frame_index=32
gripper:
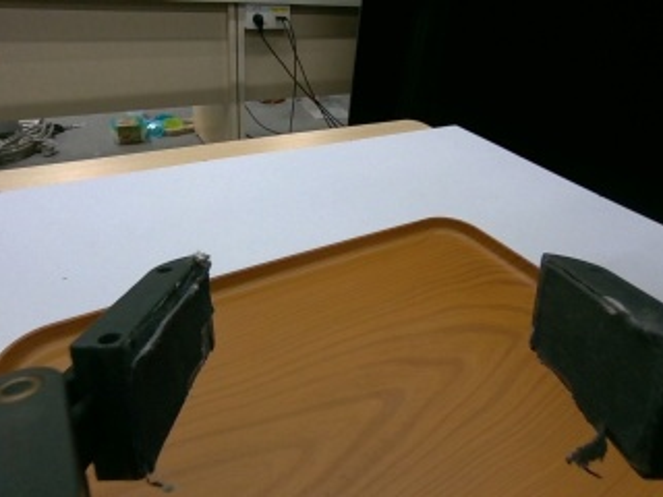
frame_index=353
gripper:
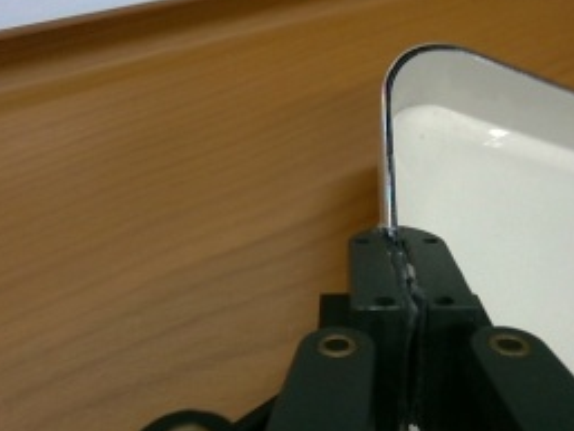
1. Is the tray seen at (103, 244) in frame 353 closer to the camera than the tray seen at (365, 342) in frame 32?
yes
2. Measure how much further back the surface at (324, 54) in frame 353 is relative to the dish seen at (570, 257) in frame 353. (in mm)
34
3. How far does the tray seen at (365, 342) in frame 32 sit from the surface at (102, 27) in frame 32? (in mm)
1515
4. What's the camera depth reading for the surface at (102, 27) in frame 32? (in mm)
1397
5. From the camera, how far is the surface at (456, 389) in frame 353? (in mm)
74
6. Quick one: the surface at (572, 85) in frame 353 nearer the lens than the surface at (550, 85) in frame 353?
no
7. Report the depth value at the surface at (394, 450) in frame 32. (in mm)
239
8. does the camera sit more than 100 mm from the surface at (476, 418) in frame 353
no
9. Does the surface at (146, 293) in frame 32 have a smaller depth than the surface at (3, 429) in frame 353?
yes
